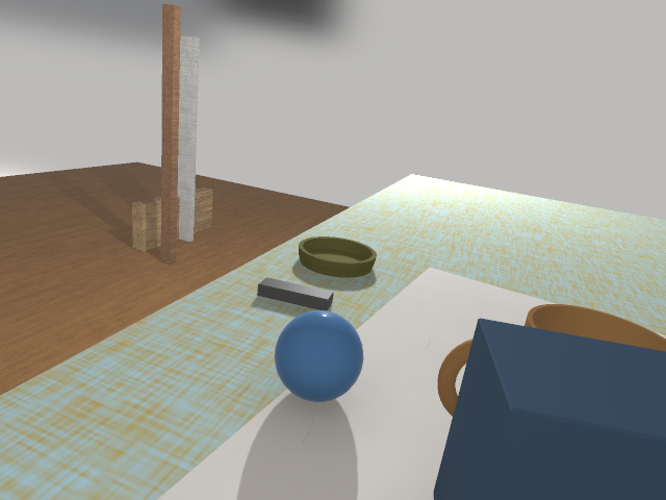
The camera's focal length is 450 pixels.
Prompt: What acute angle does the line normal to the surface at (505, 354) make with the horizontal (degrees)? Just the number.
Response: 90

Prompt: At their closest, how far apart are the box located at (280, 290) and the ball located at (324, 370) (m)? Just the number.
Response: 0.096

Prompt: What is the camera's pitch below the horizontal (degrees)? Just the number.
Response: 19

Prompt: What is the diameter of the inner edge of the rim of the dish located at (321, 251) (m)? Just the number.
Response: 0.083

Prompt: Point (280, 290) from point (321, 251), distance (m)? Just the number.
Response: 0.148

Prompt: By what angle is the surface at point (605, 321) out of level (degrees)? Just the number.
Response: 89

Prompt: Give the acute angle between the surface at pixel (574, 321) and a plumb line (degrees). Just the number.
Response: 0

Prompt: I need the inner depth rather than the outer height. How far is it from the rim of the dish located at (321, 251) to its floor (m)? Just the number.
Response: 0.014

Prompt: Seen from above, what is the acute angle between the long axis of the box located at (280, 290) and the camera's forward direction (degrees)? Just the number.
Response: 78

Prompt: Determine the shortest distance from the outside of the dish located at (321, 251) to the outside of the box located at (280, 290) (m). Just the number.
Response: 0.064

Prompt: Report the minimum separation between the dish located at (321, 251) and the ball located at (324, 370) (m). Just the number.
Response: 0.180

